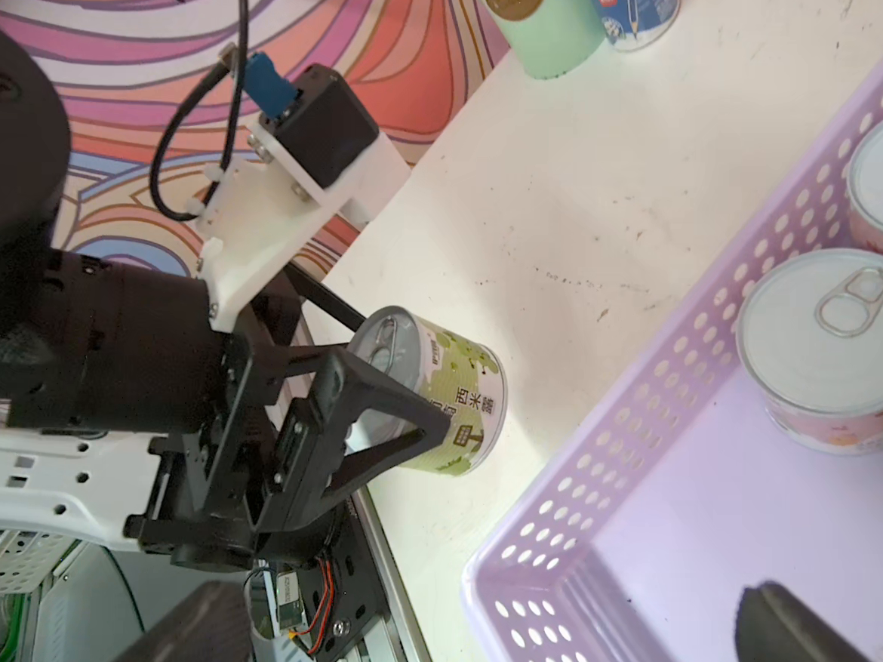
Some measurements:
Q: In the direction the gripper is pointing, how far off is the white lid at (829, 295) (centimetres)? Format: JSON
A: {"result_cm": 15.3}
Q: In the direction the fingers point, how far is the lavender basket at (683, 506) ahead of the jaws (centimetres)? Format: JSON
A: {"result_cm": 15.4}
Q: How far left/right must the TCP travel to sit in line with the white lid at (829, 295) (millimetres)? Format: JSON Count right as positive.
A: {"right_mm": 150}
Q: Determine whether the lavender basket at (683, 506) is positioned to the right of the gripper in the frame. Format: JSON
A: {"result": true}
